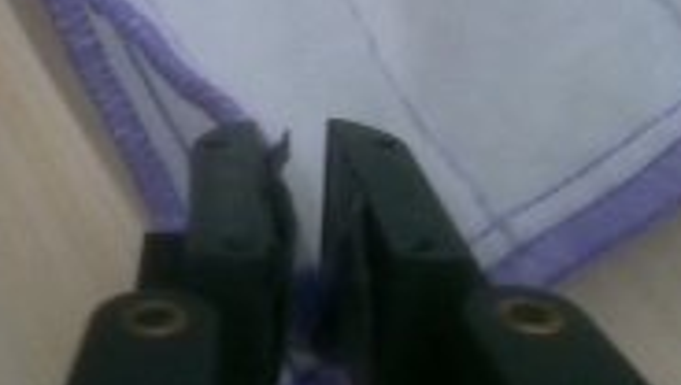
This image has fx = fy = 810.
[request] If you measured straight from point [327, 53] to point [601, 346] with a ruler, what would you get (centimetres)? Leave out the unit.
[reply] 9.5
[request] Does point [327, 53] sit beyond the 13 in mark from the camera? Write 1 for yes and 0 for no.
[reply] 0
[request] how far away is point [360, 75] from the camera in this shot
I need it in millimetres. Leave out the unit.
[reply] 149
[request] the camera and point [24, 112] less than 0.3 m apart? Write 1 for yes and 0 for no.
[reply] 1
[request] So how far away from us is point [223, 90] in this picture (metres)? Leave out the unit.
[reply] 0.141
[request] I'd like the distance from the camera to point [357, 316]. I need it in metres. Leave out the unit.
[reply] 0.083
